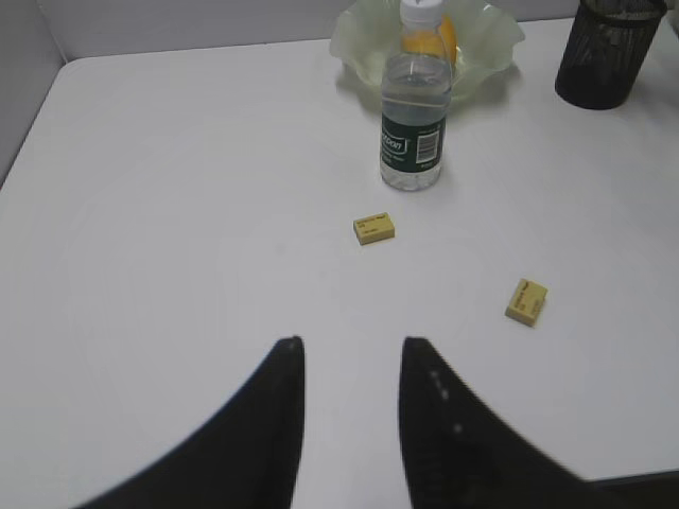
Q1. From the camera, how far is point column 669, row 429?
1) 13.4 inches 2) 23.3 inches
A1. 1

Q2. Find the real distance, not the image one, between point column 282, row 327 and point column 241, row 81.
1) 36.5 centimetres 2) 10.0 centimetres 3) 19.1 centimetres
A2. 1

